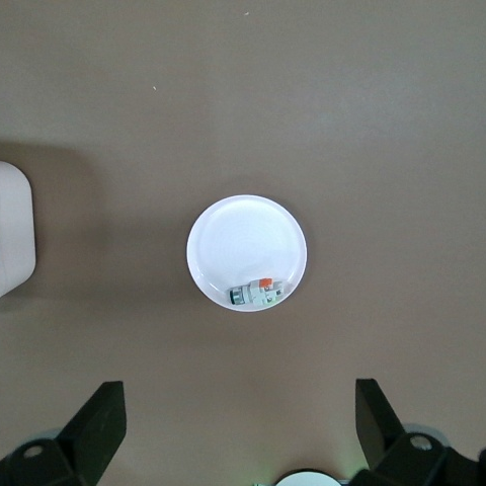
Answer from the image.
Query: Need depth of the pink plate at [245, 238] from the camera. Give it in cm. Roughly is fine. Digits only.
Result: 60
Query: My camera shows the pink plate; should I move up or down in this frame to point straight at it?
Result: up
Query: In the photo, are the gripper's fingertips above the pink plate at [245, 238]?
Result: no
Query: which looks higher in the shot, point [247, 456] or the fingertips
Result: the fingertips
